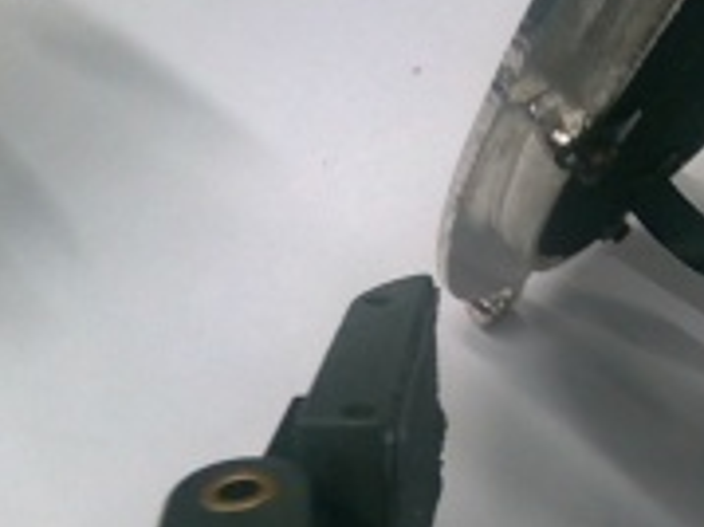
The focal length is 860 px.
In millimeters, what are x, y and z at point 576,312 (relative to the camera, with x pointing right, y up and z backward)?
(48, -10, -178)

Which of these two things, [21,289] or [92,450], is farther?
[21,289]

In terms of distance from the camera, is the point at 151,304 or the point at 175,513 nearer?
the point at 175,513

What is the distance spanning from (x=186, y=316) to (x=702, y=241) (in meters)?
0.113

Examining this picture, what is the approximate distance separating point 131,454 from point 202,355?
0.97 inches

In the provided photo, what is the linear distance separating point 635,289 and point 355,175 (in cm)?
7.7

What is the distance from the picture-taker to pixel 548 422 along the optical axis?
6.35 inches

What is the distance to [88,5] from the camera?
294 millimetres

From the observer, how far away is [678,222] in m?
0.177

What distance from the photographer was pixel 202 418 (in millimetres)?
176

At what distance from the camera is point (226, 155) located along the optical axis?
0.233 metres

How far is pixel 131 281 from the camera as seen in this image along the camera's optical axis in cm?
20.6

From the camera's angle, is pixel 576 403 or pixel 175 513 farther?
pixel 576 403

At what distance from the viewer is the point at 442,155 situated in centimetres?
21.9

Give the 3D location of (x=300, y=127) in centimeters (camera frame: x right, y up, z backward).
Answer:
(-1.2, 3.6, -23.6)

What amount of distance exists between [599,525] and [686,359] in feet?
0.135

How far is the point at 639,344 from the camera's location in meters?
0.170

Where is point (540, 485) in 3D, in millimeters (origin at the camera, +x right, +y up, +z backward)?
(35, -41, -153)

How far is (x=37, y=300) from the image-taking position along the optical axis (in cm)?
20.7

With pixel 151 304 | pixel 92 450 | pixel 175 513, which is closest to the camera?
pixel 175 513

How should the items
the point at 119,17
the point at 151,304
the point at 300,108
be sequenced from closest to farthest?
the point at 151,304
the point at 300,108
the point at 119,17

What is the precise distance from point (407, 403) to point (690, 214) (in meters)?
0.126
